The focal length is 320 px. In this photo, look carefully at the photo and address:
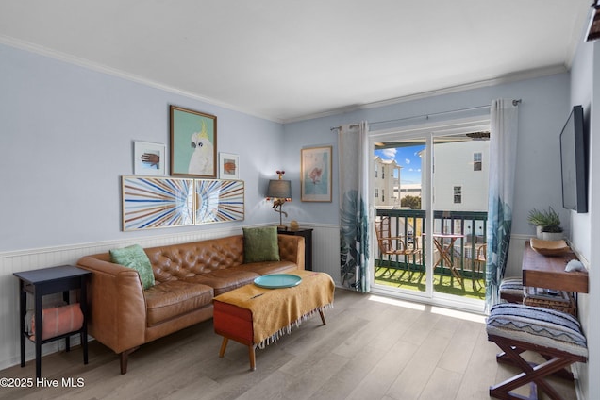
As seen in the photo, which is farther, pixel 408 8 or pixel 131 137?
pixel 131 137

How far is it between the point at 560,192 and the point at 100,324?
4.40m

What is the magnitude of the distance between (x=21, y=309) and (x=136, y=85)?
2319mm

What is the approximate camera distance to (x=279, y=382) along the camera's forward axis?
92.1 inches

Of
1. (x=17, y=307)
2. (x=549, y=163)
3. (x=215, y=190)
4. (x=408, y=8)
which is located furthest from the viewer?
(x=215, y=190)

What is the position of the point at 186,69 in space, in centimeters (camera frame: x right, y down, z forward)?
(-113, -130, 318)

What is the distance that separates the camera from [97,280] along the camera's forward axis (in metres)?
2.60

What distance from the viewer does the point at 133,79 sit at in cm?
337

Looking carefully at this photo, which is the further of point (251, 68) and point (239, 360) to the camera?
point (251, 68)

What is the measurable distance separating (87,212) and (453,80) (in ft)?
13.3

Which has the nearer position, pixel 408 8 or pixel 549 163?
pixel 408 8

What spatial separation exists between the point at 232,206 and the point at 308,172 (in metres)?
1.34

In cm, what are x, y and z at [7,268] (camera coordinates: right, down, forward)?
(-237, 55, 259)

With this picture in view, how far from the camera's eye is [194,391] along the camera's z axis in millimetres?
2238

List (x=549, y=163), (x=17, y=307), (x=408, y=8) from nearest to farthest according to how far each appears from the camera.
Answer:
(x=408, y=8) → (x=17, y=307) → (x=549, y=163)

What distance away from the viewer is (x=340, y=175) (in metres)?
4.65

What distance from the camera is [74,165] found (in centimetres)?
296

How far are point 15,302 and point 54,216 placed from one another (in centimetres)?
75

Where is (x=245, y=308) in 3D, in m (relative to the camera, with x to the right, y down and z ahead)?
(-0.42, 0.83, 2.47)

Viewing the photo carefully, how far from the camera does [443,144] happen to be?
406 centimetres

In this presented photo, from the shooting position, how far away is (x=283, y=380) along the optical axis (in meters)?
2.37

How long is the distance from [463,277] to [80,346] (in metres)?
4.63

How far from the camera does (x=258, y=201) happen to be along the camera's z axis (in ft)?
16.3
